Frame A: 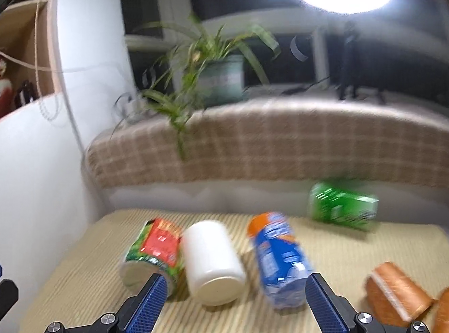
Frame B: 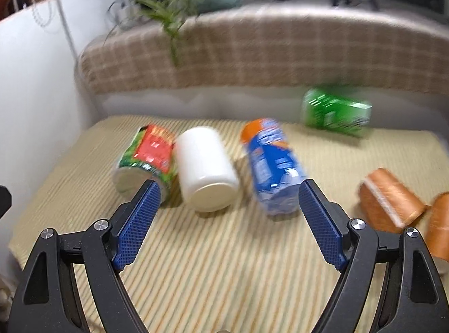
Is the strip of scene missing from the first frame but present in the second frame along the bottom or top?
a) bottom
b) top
a
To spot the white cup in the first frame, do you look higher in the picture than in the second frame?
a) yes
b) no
b
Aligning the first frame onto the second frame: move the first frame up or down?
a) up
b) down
a
